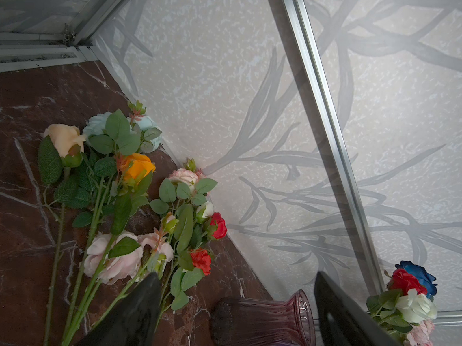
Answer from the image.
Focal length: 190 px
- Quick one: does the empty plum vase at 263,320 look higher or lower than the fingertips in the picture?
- The empty plum vase at 263,320 is lower in the picture.
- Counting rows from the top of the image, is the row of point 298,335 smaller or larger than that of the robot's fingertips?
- The row number is larger for point 298,335.
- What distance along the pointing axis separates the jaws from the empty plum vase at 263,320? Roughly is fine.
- Close to 0.17 m.
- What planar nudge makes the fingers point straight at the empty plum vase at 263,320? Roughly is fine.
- 0.06 m to the right and 0.35 m down to line up with the empty plum vase at 263,320.
